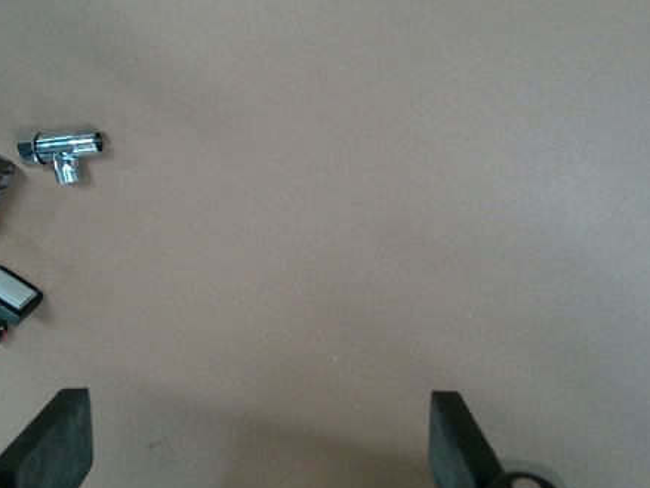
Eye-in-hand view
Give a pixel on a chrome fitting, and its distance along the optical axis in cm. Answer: (67, 151), 40.5cm
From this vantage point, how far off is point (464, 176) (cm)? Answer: 41.9cm
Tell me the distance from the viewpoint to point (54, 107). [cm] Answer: 41.4cm
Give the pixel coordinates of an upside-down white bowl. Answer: I can't tell, because I don't see any upside-down white bowl.
